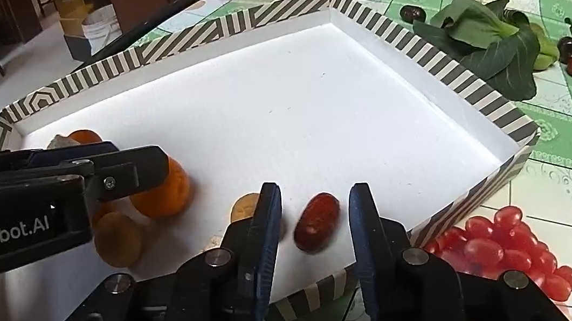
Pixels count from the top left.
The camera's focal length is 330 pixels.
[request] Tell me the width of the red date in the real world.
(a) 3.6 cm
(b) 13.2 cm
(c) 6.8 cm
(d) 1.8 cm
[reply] d
